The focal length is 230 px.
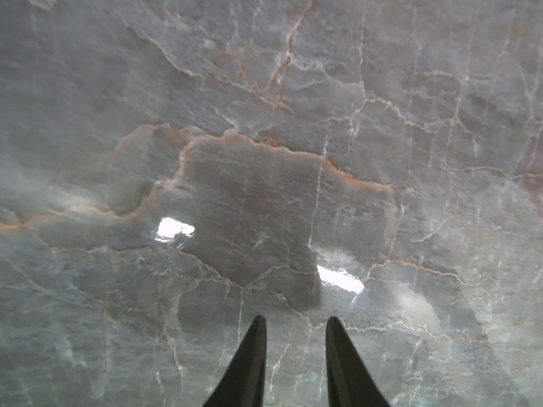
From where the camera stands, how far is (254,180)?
0.09m

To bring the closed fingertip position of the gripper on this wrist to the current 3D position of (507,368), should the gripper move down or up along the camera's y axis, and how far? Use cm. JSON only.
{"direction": "down", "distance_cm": 4.8}

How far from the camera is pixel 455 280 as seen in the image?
107 millimetres

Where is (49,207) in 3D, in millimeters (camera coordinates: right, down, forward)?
(-75, 1, 85)

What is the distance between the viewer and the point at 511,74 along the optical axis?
0.08 metres

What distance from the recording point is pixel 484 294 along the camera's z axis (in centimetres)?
11.1

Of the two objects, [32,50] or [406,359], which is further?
[406,359]

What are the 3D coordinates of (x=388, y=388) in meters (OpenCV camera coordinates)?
(0.066, 0.098, 0.122)

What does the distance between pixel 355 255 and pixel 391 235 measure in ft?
0.06

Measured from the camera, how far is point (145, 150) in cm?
8.2

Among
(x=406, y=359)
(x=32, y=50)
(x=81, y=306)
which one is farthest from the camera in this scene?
(x=406, y=359)

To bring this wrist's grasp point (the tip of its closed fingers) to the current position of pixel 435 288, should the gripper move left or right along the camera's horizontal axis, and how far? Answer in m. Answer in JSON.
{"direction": "right", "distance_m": 0.073}

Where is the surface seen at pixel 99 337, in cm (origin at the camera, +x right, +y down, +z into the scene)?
(-6.9, 5.1, 9.9)

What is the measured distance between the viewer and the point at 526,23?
3.10 inches

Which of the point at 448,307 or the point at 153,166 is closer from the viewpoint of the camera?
the point at 153,166

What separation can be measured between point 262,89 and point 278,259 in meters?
0.06

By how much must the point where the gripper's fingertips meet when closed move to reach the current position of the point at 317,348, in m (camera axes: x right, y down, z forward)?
(0.013, 0.017, 0.015)

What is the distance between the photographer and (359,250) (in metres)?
0.10

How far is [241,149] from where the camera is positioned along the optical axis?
3.30 inches

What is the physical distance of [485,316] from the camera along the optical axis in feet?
0.38

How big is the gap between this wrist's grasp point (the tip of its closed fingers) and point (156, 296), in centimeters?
5.7

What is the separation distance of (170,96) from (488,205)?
0.461 ft

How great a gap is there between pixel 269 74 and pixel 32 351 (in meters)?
0.13

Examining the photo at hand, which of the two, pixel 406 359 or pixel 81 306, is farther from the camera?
pixel 406 359

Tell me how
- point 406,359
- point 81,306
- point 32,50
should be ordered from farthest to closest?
1. point 406,359
2. point 81,306
3. point 32,50

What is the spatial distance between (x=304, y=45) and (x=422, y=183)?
70 millimetres

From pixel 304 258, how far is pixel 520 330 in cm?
14.4
